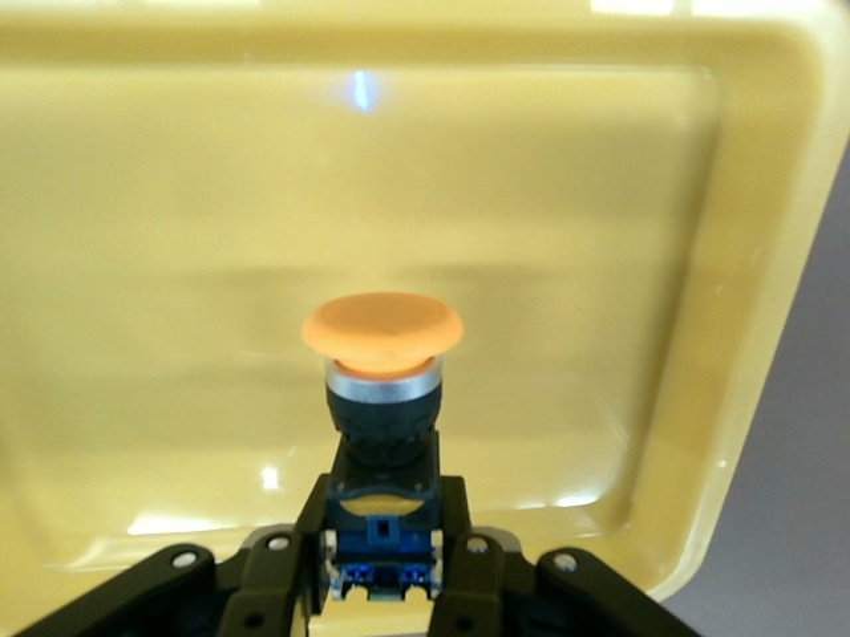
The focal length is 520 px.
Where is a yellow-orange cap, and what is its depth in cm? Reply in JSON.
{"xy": [383, 357], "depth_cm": 12.9}
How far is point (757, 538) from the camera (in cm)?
27.3
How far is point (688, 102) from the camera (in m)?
0.173
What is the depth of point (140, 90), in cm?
15.8
